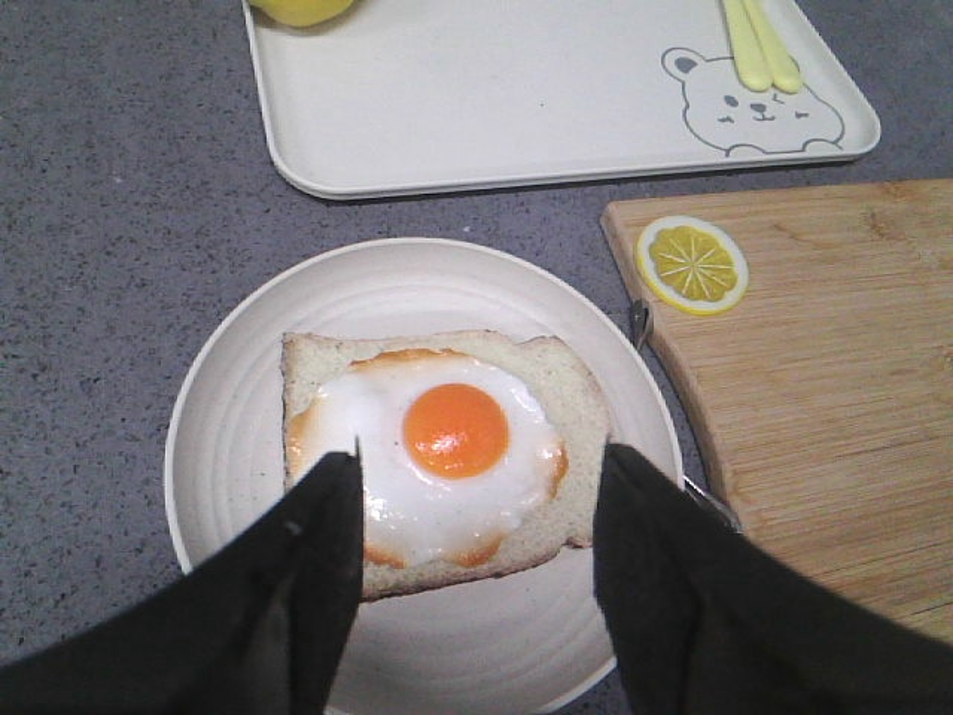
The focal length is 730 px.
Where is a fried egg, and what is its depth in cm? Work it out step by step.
Location: (462, 450)
Edges: (350, 367), (504, 537)
Size in the image = sqrt((504 - 350)^2 + (537 - 367)^2) = 229 px
True size ≈ 8.9 cm
Depth = focal length * true size / size in the image = 730 * 8.9 / 229 = 28.4 cm
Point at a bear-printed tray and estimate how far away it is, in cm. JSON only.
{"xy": [408, 96], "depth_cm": 41.0}
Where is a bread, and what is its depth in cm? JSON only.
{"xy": [554, 373], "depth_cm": 31.4}
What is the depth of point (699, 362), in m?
0.336
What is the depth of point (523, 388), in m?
0.302
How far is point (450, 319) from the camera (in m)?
0.334
